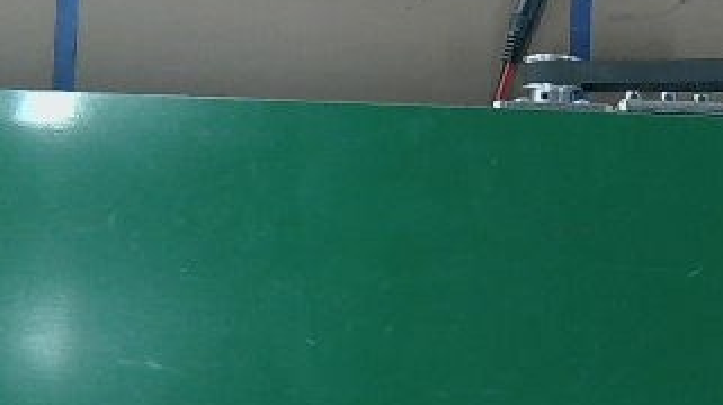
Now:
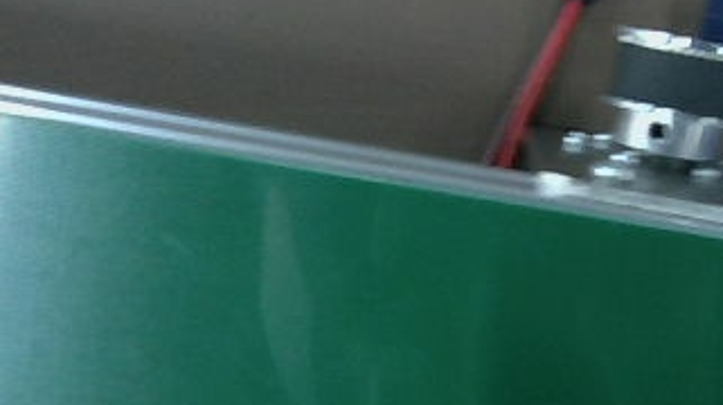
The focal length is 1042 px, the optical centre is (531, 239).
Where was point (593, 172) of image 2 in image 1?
[513, 103]
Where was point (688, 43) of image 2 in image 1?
[547, 57]
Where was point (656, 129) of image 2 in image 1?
[545, 94]
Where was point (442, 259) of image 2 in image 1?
[458, 137]
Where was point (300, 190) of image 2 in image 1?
[403, 118]
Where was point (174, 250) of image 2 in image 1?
[360, 147]
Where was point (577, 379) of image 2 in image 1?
[517, 178]
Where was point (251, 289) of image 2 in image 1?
[389, 158]
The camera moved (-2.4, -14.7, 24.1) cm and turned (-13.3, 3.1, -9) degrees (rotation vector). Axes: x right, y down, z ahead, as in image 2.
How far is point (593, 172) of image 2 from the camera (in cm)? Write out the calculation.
Same point in image 1: (513, 103)
Lens distortion: small
Without the rotation = (513, 103) rotated by (13.3, -3.1, 9) degrees = (496, -161)
Disparity in y = -161 − 172 = -333 px
Pixels from centre = -161 − 239 = -400 px
Depth = (focal length × move down − pixels from centre × move ahead) / disparity = (1042 × (-14.7) − (-400) × 24.1) / (-333) = (-15317.4 − (-9640)) / (-333) = -5677.4 / (-333) = 17.0 cm
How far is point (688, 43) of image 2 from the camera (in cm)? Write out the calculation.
Same point in image 1: (547, 57)
Lens distortion: small
Without the rotation = (547, 57) rotated by (13.3, -3.1, 9) degrees = (540, -206)
Disparity in y = -206 − 43 = -249 px
Pixels from centre = -206 − 239 = -445 px
Depth = (focal length × move down − pixels from centre × move ahead) / disparity = (1042 × (-14.7) − (-445) × 24.1) / (-249) = (-15317.4 − (-10724.5)) / (-249) = -4592.9 / (-249) = 18.4 cm
